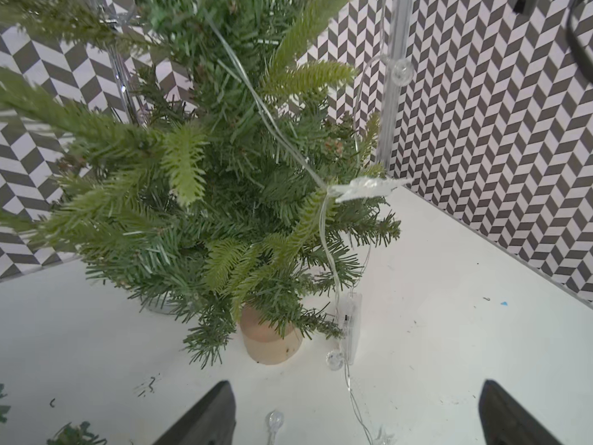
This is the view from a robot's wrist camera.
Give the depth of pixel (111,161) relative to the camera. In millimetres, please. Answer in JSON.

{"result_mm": 159}

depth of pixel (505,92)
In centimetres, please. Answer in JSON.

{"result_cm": 47.4}

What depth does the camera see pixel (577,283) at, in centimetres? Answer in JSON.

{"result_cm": 46.2}

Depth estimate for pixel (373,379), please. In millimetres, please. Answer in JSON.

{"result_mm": 349}

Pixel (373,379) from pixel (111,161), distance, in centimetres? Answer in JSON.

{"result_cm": 34.3}

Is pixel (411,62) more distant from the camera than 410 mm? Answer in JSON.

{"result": true}

